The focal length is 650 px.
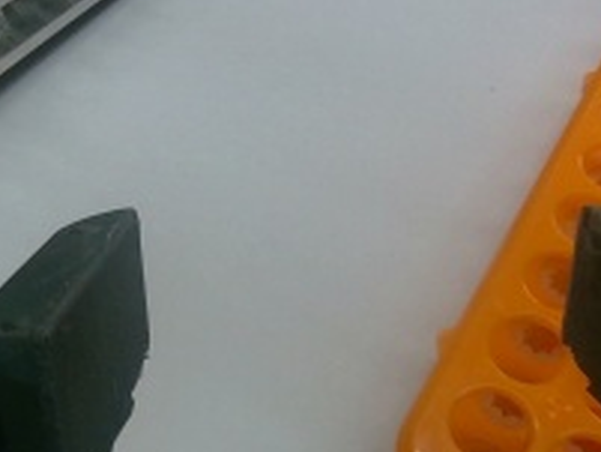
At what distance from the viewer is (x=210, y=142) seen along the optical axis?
0.285 m

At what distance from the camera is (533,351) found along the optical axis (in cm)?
15.7

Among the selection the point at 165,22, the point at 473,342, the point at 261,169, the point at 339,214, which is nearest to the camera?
the point at 473,342

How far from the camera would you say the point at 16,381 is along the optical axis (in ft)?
0.225

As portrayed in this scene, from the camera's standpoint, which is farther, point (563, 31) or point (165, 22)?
point (165, 22)

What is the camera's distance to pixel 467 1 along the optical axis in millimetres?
328

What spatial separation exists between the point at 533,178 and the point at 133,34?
0.214 metres

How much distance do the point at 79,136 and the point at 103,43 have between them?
69 mm

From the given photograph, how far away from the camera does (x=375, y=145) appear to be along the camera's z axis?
27.2 cm

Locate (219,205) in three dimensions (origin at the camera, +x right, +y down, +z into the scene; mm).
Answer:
(-32, -8, 260)

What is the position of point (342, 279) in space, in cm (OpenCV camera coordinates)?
(1.5, 1.9, 23.1)

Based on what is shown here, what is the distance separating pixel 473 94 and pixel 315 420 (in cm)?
16.2

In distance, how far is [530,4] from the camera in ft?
1.054

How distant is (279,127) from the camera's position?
285mm

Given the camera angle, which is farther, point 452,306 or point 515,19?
point 515,19

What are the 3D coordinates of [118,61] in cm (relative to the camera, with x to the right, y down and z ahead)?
(-9.1, -8.2, 32.9)

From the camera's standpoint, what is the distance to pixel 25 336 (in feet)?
0.222

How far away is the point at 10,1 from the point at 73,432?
29.7cm

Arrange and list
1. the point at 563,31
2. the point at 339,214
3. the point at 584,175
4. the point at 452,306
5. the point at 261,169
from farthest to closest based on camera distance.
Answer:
the point at 563,31, the point at 261,169, the point at 339,214, the point at 452,306, the point at 584,175

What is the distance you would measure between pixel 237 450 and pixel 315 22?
22.0 centimetres

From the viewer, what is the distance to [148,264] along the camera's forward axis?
246 mm

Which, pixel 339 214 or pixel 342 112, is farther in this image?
pixel 342 112

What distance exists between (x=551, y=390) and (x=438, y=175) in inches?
4.91
